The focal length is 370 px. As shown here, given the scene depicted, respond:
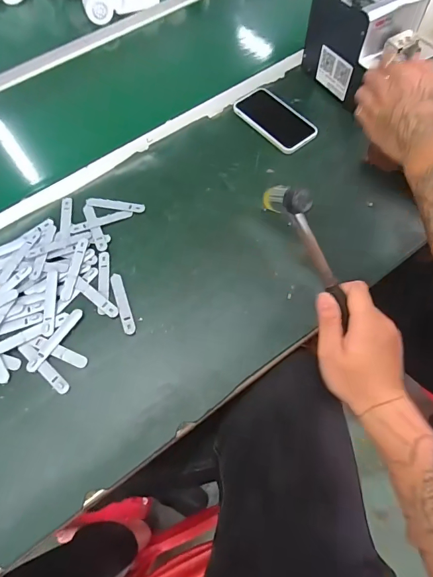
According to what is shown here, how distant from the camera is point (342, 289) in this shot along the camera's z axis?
0.391 metres

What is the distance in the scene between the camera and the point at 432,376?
591mm

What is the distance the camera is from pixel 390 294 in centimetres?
64.2

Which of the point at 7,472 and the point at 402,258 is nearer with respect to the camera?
the point at 7,472

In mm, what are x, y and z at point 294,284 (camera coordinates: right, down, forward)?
(106, -5, 499)

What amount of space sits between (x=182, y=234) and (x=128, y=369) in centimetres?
21.4

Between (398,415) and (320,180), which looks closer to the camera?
(398,415)

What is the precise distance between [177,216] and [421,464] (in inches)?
17.17

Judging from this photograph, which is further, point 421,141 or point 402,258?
point 402,258

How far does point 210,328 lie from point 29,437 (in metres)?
0.247

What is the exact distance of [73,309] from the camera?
499 mm

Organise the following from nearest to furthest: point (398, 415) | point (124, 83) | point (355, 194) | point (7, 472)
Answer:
point (398, 415) < point (7, 472) < point (355, 194) < point (124, 83)

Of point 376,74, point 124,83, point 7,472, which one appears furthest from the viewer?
point 124,83

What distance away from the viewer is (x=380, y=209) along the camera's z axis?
0.542 metres

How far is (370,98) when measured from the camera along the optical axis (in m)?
0.467

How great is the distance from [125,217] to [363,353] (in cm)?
39.0

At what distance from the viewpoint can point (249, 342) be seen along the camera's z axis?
47.0 centimetres

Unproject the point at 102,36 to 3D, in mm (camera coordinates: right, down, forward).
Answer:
(-245, -540, 791)

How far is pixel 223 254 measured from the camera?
537mm

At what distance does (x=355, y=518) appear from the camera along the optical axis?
0.432 m

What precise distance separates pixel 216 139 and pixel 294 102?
0.169 metres

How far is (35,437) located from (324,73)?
715 mm

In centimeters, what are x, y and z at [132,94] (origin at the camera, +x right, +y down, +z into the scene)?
(-24.2, -56.1, 106.6)
